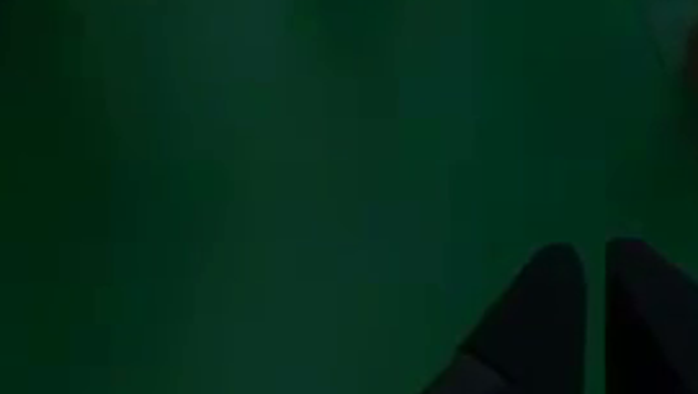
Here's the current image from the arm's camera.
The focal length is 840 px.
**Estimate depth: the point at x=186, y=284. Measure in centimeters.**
About 40.0 cm from the camera.

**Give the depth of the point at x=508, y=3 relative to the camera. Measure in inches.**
19.3 in from the camera.

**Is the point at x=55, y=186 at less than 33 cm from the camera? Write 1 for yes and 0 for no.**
0

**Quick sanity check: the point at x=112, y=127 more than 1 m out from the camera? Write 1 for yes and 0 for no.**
0

